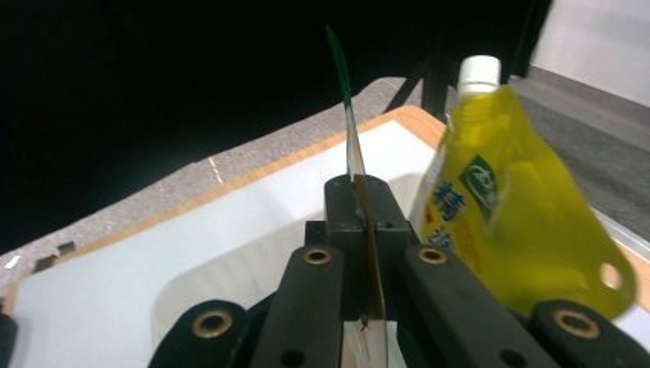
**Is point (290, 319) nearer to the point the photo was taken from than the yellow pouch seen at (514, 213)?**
yes

